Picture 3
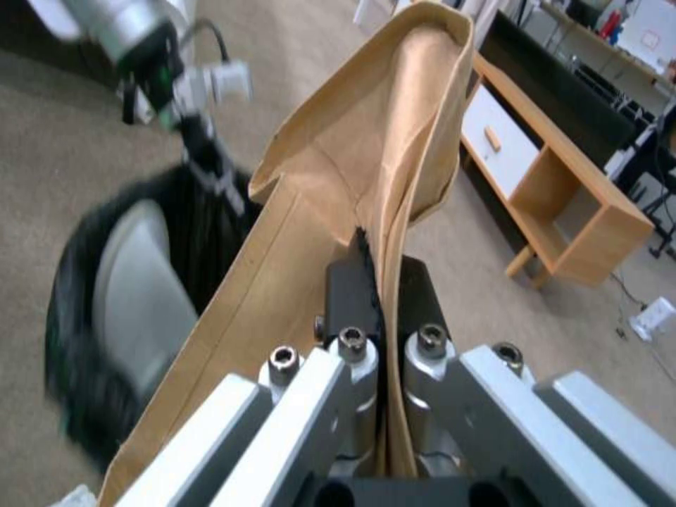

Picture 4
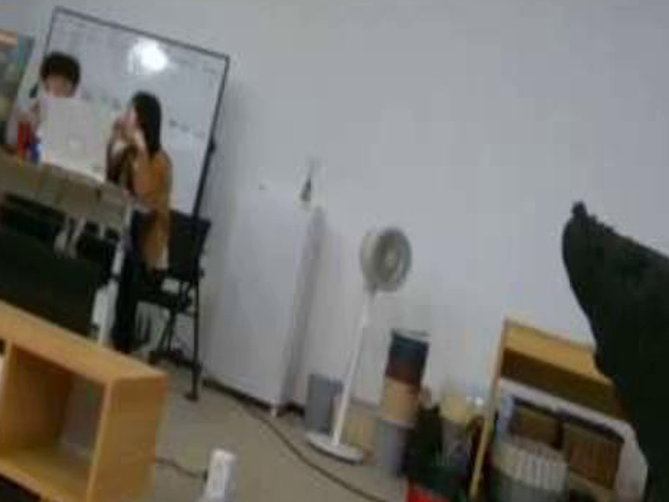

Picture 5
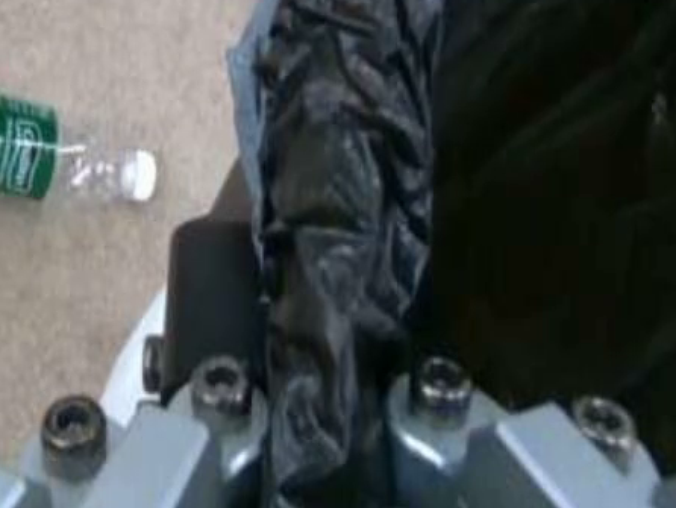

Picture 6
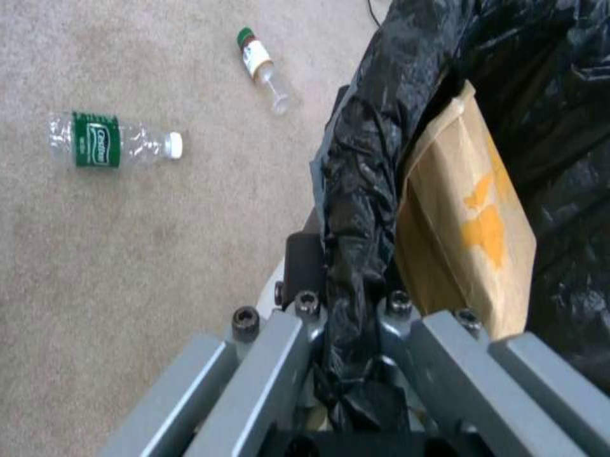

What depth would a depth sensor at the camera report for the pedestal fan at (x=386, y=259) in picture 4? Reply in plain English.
The camera is separated from the pedestal fan at (x=386, y=259) in picture 4 by 13 feet.
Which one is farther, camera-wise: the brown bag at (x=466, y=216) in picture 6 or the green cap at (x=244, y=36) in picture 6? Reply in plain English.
For the brown bag at (x=466, y=216) in picture 6 versus the green cap at (x=244, y=36) in picture 6, the deeper object is the green cap.
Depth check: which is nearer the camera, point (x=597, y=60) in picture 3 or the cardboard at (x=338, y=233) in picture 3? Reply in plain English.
Checking point (x=597, y=60) in picture 3 against the cardboard at (x=338, y=233) in picture 3, the one with less depth is the cardboard at (x=338, y=233) in picture 3.
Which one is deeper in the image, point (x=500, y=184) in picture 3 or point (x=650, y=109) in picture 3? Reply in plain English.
Checking point (x=650, y=109) in picture 3 against point (x=500, y=184) in picture 3, the farther from the camera turns out to be point (x=650, y=109) in picture 3.
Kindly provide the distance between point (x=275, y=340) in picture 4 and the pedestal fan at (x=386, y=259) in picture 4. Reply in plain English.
Measured in 3D, the distance from point (x=275, y=340) in picture 4 to the pedestal fan at (x=386, y=259) in picture 4 is 3 feet.
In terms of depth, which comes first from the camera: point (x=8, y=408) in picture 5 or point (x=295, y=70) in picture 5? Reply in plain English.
Between point (x=8, y=408) in picture 5 and point (x=295, y=70) in picture 5, the one closer to the camera is point (x=295, y=70) in picture 5.
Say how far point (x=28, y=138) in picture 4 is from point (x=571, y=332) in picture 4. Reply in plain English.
Point (x=28, y=138) in picture 4 and point (x=571, y=332) in picture 4 sit about 10 feet from each other.
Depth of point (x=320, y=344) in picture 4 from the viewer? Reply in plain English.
Point (x=320, y=344) in picture 4 has a depth from the camera of 15 feet.
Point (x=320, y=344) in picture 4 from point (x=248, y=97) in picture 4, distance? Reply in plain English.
In the real scene, point (x=320, y=344) in picture 4 and point (x=248, y=97) in picture 4 are separated by 4 feet, point to point.
